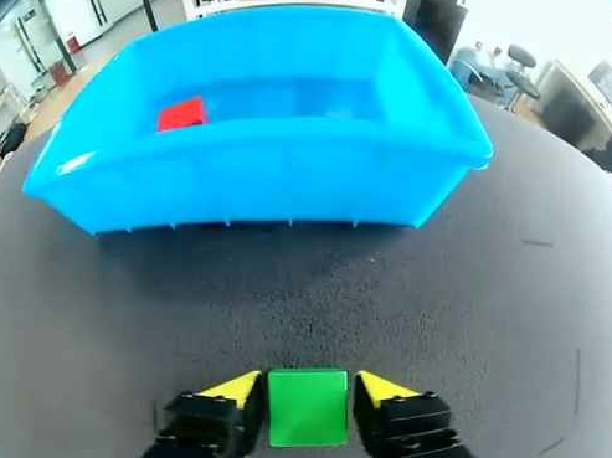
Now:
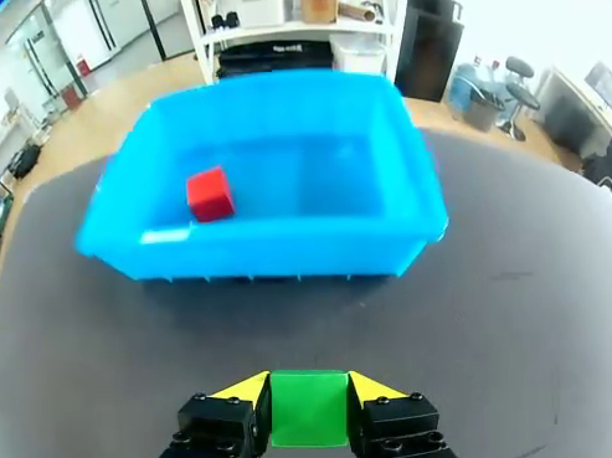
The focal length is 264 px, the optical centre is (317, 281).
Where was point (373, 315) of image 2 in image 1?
[385, 273]
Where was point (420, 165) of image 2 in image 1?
[447, 92]
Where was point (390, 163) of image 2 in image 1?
[403, 99]
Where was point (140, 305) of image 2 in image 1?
[97, 265]
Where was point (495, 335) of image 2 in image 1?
[521, 305]
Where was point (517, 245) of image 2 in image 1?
[535, 209]
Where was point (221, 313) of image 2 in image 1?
[190, 269]
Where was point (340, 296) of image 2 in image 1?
[344, 246]
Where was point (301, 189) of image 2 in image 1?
hidden
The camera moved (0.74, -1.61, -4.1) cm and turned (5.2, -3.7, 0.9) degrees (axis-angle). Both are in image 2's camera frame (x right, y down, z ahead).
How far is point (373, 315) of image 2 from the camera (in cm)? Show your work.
In image 1: (385, 273)
Lens distortion: small
Without the rotation = (385, 273) rotated by (-5.2, 3.7, -0.9) degrees = (404, 296)
Shift in x = 404 - 373 = 31 px
Pixels from centre = 404 - 317 = 87 px
Depth = (focal length · move right - pixels from centre · move ahead) / shift = (264 · 0.74 - 87 · (-4.1)) / 31 = (195.36 - (-356.7)) / 31 = 552.06 / 31 = 17.8 cm
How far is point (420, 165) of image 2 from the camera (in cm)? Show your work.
In image 1: (447, 92)
Lens distortion: too large to triangulate
Estimated depth ≈ 13.6 cm
